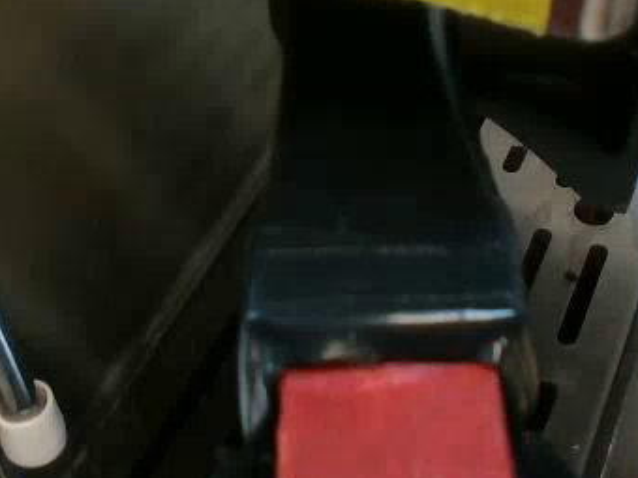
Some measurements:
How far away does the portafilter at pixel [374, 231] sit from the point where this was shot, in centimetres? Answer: 10.6 centimetres.
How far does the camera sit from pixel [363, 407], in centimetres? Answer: 9.5 centimetres.
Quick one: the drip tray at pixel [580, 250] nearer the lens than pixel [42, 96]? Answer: No.
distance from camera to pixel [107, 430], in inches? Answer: 10.5 inches.
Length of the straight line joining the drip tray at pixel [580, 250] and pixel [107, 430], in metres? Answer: 0.133 metres.
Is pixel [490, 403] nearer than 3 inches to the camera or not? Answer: No.
